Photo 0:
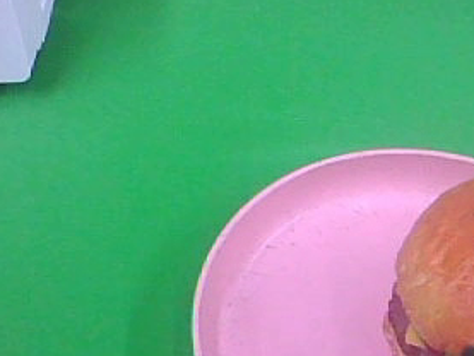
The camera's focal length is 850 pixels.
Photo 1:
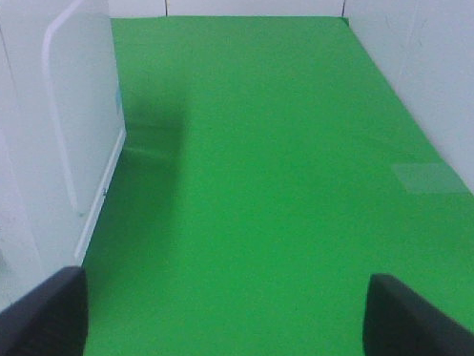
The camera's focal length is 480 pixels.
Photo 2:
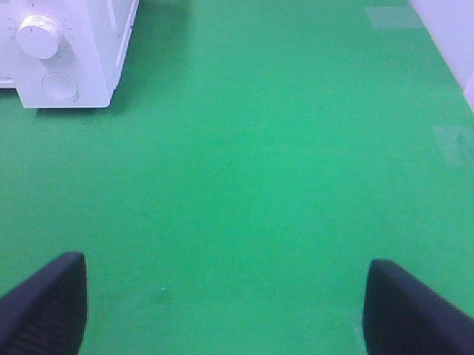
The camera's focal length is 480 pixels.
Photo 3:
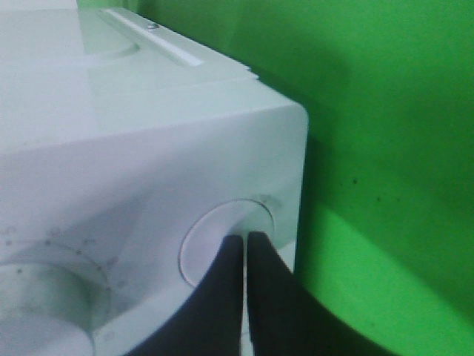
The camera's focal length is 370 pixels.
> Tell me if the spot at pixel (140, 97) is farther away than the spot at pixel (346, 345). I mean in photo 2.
yep
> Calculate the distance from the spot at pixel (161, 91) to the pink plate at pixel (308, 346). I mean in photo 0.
Somewhere around 20.1 centimeters.
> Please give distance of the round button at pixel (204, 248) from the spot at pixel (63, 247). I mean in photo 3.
I'd say 4.0 centimeters.
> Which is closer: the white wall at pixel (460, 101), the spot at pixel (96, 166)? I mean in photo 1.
The spot at pixel (96, 166), by the look of it.
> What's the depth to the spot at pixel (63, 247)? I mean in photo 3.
Depth: 9.3 centimeters.
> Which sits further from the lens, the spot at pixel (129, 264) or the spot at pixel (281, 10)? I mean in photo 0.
I think the spot at pixel (281, 10).
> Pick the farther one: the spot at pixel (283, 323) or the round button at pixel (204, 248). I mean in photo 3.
The round button at pixel (204, 248).
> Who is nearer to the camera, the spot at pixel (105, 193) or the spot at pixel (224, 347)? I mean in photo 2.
Closer: the spot at pixel (224, 347)
